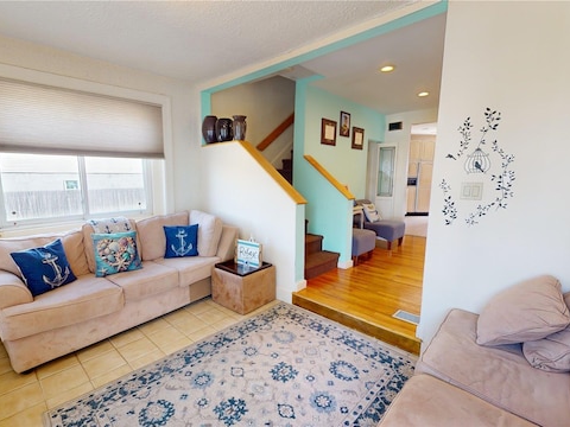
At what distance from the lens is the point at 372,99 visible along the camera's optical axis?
4.63 m

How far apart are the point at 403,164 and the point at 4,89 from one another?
598 cm

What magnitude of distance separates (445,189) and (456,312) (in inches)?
31.3

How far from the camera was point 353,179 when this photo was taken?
5.13 m

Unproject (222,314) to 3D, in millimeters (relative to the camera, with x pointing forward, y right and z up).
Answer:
(2663, -611, -969)

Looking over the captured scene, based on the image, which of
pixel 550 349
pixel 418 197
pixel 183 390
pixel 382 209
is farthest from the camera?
pixel 418 197

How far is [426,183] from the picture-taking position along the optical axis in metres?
9.02

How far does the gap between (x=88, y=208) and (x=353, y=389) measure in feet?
9.69

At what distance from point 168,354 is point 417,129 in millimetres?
7934

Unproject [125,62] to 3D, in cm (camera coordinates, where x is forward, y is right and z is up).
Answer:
(272, -162, 153)

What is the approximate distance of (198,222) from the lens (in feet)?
10.2

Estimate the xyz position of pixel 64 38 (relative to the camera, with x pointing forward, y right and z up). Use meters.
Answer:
(2.17, -1.81, 1.44)

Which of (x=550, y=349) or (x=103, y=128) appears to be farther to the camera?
(x=103, y=128)

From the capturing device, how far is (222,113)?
12.8ft

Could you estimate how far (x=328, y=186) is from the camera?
12.6 ft

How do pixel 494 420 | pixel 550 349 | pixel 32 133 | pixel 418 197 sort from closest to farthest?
pixel 494 420 < pixel 550 349 < pixel 32 133 < pixel 418 197

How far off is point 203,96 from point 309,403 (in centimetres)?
335

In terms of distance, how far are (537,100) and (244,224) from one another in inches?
100

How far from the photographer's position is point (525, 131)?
171 cm

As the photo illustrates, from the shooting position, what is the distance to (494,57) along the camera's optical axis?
5.73ft

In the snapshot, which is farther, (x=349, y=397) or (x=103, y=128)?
(x=103, y=128)

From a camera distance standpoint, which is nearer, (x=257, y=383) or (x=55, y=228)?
(x=257, y=383)

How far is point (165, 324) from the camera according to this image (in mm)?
2475
